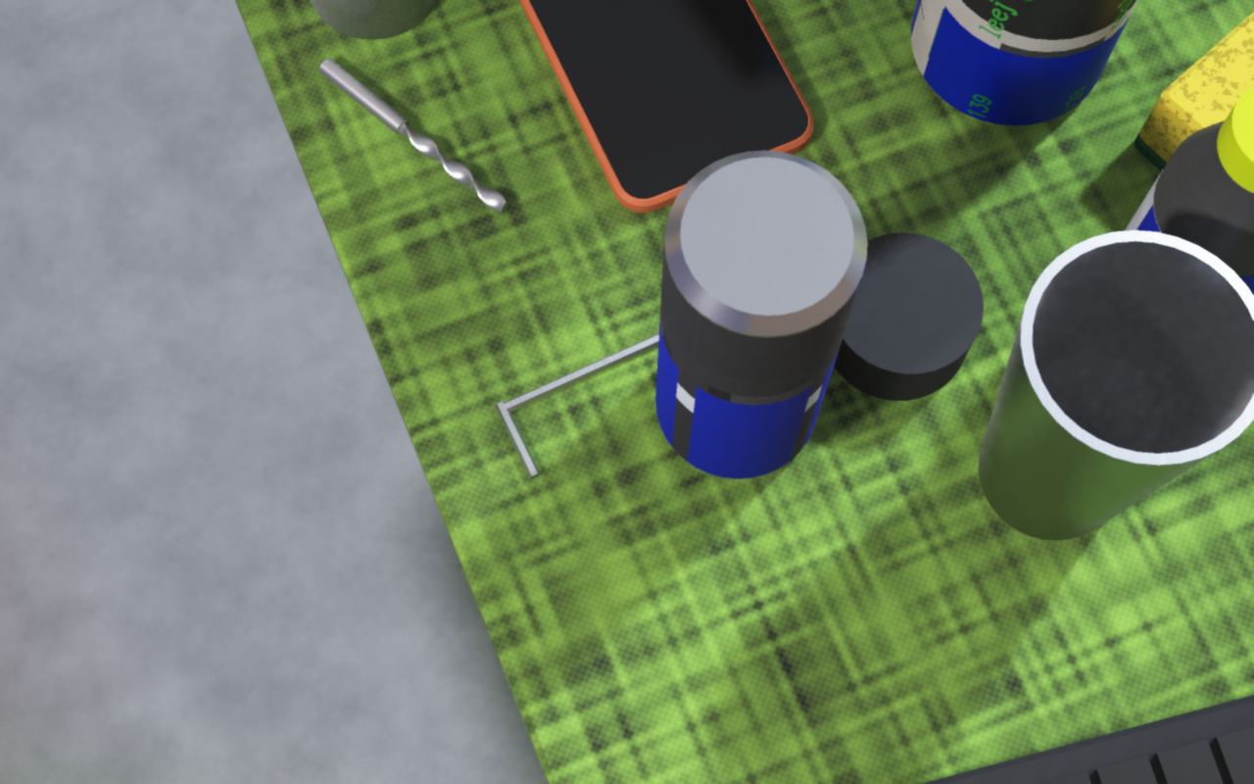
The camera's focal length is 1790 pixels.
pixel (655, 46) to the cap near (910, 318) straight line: 137 mm
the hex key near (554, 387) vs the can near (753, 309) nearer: the can
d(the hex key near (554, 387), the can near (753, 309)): 144 mm
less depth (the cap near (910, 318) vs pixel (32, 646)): the cap near (910, 318)
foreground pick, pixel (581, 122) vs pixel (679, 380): pixel (679, 380)
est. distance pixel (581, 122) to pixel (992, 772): 256 mm
